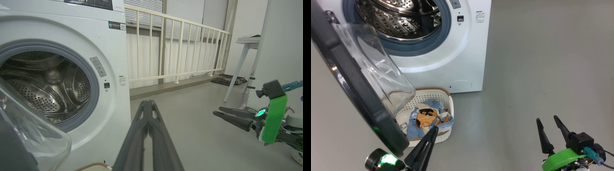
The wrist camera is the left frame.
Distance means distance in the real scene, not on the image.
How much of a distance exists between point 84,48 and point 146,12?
118.2 cm

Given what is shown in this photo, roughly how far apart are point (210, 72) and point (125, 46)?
2387mm

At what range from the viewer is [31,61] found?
21.10 inches

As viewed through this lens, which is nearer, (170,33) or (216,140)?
(216,140)

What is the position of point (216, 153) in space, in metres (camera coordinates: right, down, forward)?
(0.401, 0.431, 0.707)

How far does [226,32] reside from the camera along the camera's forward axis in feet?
7.80

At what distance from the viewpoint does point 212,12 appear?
7.075 feet

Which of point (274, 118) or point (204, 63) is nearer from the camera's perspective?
point (274, 118)

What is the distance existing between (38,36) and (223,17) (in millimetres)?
3006

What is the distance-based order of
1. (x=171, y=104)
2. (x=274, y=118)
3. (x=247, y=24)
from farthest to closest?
1. (x=247, y=24)
2. (x=171, y=104)
3. (x=274, y=118)

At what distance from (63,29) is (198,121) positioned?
1095mm

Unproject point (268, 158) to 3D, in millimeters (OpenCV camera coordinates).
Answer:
(710, 450, 660)

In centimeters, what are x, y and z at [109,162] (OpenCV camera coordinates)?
(-20.4, 38.9, 57.0)

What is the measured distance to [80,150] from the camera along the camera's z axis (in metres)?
0.47

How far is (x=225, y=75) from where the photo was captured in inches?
99.18

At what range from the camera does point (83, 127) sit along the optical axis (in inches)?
18.56

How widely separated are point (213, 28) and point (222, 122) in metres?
1.81

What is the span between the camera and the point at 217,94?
168.6 cm

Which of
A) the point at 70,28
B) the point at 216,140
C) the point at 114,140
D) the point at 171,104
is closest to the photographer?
the point at 70,28

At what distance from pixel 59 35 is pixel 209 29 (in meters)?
2.29

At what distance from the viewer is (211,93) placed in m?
1.70

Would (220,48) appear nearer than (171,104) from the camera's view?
No

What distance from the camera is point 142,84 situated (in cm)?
174.9
